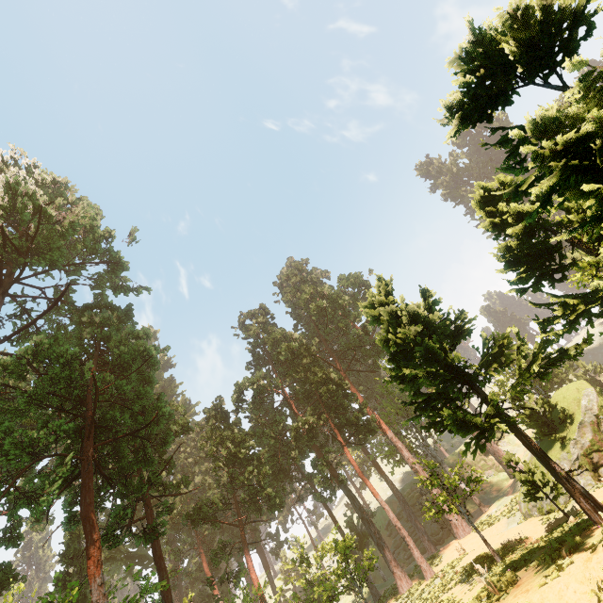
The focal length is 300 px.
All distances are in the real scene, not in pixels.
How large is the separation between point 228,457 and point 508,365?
2613cm

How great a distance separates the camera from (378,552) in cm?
4372

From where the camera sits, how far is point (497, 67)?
3344mm

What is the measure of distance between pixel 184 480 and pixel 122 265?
2058 cm

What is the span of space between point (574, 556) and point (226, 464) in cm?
2679

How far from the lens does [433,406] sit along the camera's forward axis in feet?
42.8

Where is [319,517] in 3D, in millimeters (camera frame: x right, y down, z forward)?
(3418, 40230, 56094)

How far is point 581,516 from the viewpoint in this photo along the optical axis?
45.2ft

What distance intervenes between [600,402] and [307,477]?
2624 centimetres

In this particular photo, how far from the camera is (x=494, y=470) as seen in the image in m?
47.1

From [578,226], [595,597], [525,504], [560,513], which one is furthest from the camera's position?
[525,504]

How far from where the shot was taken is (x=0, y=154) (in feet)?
98.4

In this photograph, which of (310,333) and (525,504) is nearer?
(525,504)

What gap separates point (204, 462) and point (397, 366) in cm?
4446

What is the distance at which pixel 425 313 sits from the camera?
11773mm

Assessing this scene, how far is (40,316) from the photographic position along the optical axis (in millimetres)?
21562

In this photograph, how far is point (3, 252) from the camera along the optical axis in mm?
23734

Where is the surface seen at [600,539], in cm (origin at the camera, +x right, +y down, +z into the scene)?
(686, 546, 692)

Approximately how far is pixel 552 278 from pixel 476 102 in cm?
817

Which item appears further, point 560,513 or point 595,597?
point 560,513

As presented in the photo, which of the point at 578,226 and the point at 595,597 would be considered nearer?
the point at 578,226

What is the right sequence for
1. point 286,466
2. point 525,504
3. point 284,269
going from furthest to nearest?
point 284,269
point 286,466
point 525,504

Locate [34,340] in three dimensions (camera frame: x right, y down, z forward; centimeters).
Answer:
(-1496, 219, 1689)
